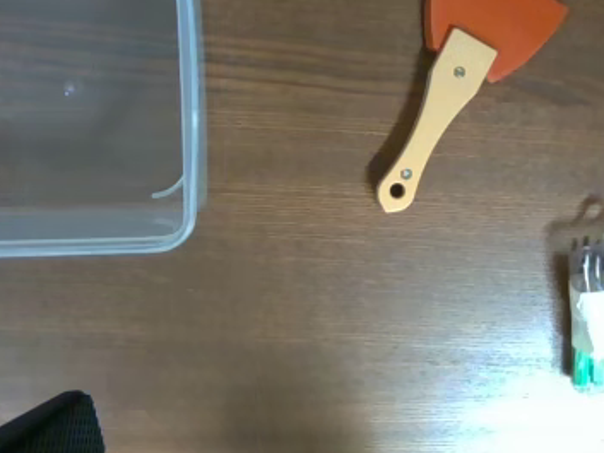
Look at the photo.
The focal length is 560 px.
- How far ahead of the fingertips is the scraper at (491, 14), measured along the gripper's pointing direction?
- 32.7 cm.
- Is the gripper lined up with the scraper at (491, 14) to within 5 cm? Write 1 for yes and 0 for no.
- 0
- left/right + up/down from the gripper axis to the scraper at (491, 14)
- 8.7 cm right; 4.1 cm up.
